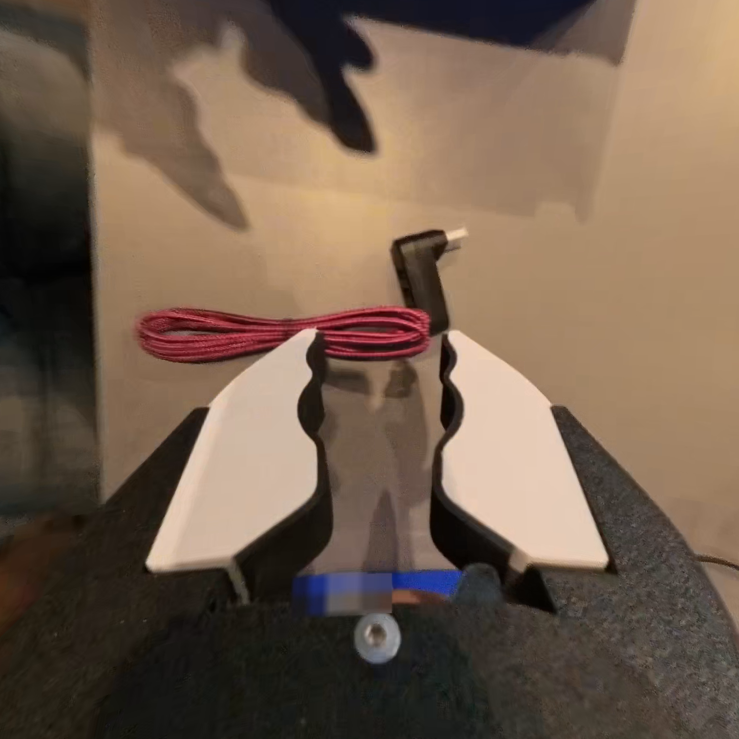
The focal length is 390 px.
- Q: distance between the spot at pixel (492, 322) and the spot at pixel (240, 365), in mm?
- Roughly 163mm.
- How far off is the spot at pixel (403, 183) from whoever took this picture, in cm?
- Depth: 23.0cm.
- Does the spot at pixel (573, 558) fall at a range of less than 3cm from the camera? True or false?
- false
